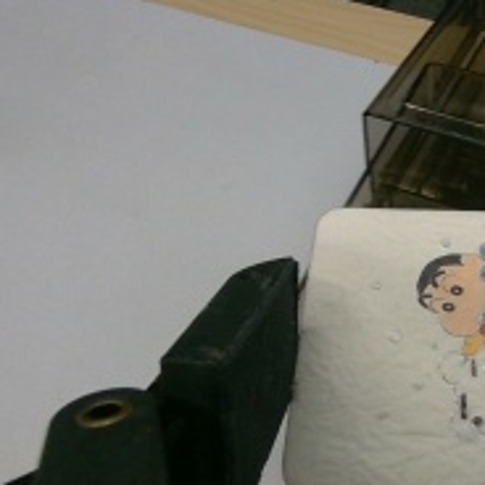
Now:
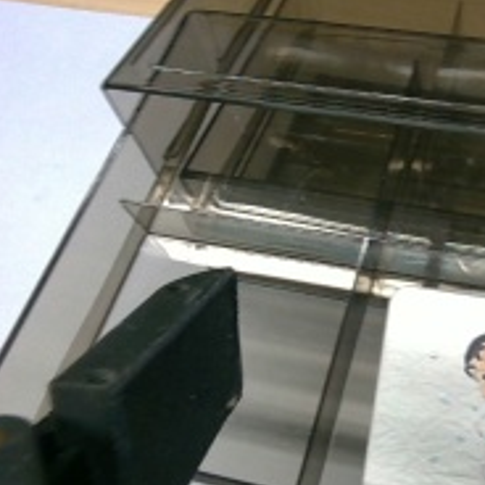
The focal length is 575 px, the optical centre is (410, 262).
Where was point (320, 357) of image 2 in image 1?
hidden
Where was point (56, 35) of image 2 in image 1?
[242, 51]
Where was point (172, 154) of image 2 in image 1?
[389, 173]
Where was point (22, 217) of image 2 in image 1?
[209, 202]
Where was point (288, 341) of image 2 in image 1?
hidden
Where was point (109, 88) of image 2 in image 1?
[369, 115]
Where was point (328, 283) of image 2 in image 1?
hidden
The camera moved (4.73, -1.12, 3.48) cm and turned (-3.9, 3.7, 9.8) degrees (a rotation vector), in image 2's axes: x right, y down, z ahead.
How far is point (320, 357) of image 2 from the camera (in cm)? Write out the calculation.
In image 1: hidden, so can't triangulate
Depth by eye ≈ 22.5 cm
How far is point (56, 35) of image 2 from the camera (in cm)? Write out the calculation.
In image 1: (242, 51)
Lens distortion: small
Corrected for the turn = (242, 51) rotated by (3.9, -3.7, -9.8) degrees = (157, 37)
Disparity in x = 157 - 56 = 101 px
Pixels from centre = 157 - 410 = -253 px
Depth = (focal length * move right - pixels from centre * move ahead) / disparity = (575 * 4.73 - (-253) * 3.48) / 101 = (2719.75 - (-880.44)) / 101 = 3600.19 / 101 = 35.6 cm
